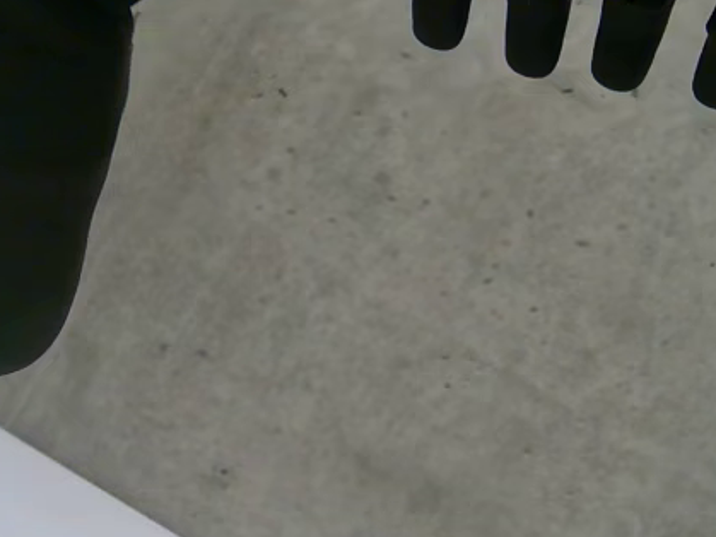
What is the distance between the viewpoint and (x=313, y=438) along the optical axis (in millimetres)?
655

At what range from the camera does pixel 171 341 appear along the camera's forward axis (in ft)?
2.214

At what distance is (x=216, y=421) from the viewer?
26.23 inches

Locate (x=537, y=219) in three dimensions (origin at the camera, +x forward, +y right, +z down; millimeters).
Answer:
(639, 172, -46)

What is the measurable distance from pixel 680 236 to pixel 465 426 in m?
0.275

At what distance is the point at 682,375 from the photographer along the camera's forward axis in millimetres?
617

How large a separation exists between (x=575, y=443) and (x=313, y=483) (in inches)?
10.12

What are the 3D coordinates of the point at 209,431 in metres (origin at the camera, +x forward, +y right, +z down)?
(0.667, -0.146, 0.161)

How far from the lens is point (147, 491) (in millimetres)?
671

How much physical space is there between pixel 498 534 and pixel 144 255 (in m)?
0.441

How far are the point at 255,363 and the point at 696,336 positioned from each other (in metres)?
0.426

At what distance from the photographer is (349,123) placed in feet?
2.178

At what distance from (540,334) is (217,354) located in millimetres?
315

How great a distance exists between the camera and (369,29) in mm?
666

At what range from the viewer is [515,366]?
63.6 cm

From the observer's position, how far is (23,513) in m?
0.572

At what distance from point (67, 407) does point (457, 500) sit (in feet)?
1.303

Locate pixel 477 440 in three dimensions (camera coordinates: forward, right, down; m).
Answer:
(0.637, 0.116, 0.166)
